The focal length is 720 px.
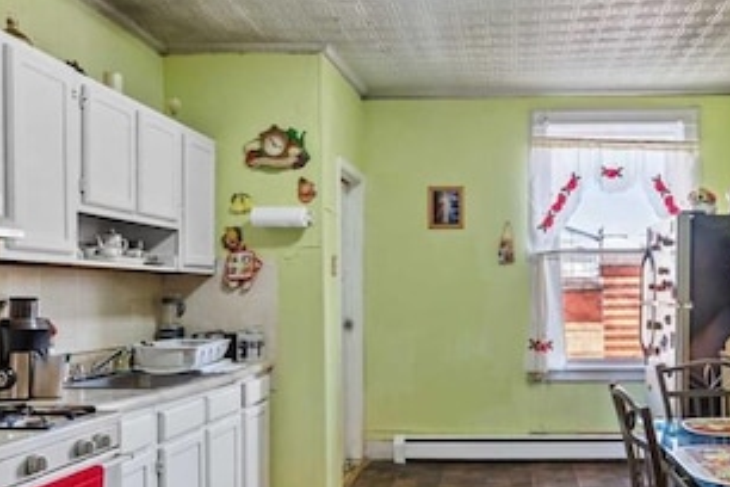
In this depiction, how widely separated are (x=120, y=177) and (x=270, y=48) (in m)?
1.32

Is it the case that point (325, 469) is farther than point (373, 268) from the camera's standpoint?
No

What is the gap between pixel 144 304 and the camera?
410 centimetres

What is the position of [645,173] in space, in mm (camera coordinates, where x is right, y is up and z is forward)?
(2018, 508, 4950)

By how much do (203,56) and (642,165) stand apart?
9.71 ft

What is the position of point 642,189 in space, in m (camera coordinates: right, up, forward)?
(2.00, 0.39, 4.95)

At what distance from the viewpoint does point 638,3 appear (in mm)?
3479

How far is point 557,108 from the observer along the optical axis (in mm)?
5124

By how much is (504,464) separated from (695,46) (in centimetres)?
304

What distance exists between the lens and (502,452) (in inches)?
197

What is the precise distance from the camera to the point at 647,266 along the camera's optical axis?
4.81 meters

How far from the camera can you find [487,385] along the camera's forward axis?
5.10m

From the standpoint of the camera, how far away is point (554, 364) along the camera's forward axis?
16.4 ft

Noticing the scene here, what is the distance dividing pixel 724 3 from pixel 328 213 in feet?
7.80

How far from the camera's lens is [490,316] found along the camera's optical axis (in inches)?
202

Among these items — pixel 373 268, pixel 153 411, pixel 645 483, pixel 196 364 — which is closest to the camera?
pixel 645 483

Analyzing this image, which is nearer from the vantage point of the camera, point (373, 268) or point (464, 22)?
point (464, 22)

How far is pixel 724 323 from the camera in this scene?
3740 millimetres

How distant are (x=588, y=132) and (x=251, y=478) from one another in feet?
10.6

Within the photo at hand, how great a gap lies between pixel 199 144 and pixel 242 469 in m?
1.71

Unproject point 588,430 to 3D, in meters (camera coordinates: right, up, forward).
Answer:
(1.61, -1.36, 4.93)

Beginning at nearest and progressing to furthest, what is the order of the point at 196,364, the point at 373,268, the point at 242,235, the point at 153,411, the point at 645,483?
1. the point at 645,483
2. the point at 153,411
3. the point at 196,364
4. the point at 242,235
5. the point at 373,268
